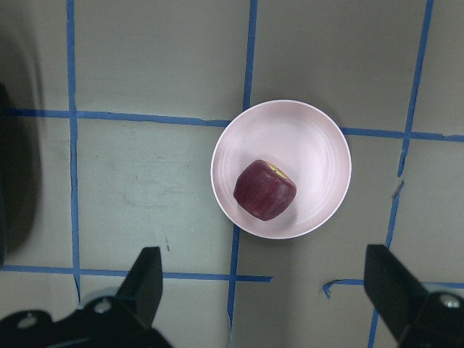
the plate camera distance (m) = 0.484
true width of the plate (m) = 0.196
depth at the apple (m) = 0.420
